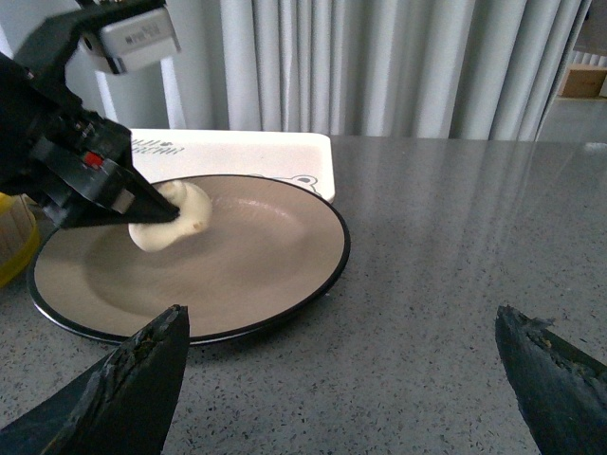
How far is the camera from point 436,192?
48.3 cm

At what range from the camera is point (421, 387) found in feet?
0.75

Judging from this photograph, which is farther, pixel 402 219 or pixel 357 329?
pixel 402 219

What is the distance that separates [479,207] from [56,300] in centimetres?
42.8

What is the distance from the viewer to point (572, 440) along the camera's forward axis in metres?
0.07

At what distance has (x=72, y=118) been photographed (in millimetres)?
204

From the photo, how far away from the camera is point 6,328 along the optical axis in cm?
26.6

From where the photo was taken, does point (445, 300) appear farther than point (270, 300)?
Yes

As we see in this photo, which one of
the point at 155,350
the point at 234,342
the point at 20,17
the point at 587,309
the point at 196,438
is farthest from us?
the point at 20,17

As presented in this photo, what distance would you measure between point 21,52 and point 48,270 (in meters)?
0.13

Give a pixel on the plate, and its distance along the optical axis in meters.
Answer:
(248,257), 0.323 meters

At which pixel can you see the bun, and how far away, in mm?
(181, 221), 276 mm

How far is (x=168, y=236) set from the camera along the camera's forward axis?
27.6cm

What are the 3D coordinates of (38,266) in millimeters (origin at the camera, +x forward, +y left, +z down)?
(242, 172, 22)

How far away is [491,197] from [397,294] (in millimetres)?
248

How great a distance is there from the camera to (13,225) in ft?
1.04

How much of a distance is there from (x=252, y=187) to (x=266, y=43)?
1.173 feet

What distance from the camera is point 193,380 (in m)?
0.23

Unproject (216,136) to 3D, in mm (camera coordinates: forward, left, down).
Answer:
(637, 147, -161)
